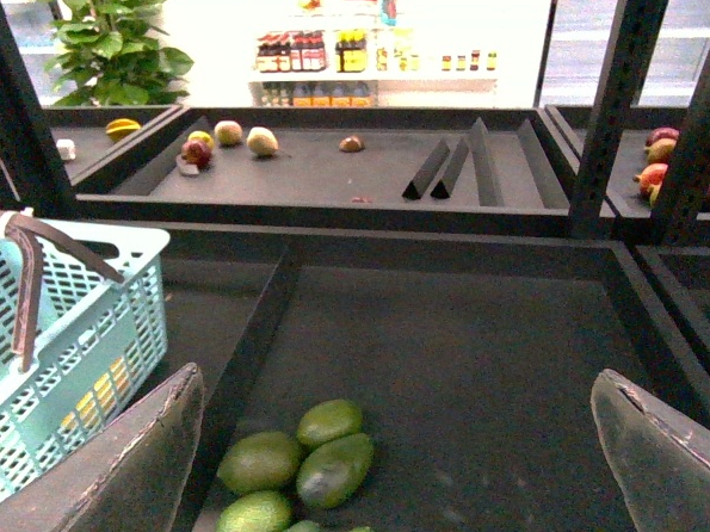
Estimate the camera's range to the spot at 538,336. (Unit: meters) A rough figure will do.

0.73

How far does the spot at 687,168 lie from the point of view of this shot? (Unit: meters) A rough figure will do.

0.76

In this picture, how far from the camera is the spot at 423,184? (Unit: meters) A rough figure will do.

1.18

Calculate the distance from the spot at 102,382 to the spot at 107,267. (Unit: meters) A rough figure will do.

0.15

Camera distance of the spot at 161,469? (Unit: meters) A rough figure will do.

0.08

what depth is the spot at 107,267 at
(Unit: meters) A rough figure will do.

0.49

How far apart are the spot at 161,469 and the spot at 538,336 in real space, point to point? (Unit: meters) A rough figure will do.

0.73

